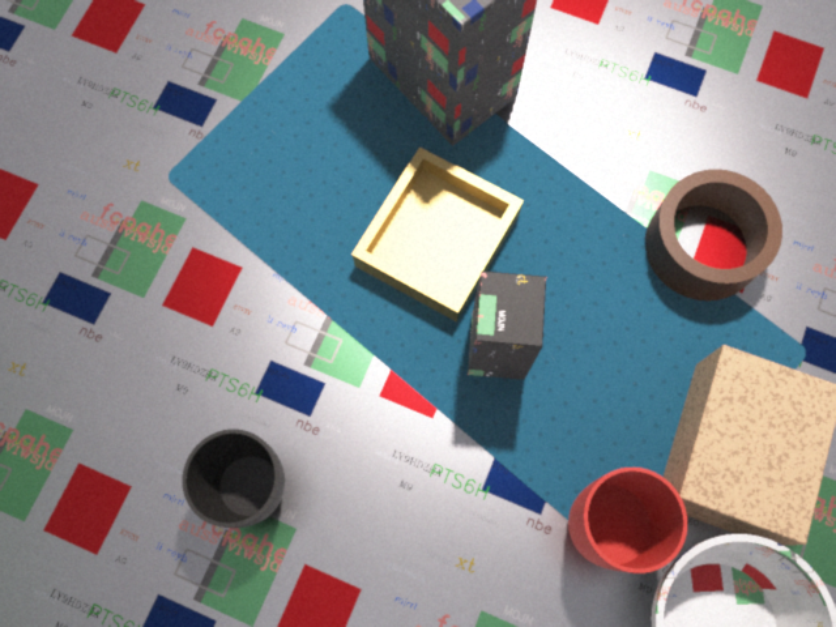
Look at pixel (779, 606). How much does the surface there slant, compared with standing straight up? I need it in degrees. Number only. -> 21
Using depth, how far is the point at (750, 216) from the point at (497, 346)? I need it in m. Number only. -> 0.27
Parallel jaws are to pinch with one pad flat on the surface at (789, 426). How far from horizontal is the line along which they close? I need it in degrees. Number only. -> 90
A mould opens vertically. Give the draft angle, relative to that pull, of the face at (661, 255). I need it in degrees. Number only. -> 0
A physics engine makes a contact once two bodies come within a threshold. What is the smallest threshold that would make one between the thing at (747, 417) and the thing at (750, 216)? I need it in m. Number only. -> 0.06
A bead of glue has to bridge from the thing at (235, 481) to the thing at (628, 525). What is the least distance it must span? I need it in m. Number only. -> 0.22
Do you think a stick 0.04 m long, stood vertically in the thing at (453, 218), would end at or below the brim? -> No.
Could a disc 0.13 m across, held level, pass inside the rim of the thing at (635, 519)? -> No.
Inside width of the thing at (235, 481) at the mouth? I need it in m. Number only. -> 0.06
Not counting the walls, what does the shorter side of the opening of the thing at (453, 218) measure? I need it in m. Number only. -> 0.08
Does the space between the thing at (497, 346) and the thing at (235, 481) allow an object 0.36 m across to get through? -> No.
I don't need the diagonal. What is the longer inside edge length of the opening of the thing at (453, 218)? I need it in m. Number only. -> 0.10
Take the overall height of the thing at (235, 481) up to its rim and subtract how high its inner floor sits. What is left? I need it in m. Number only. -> 0.07
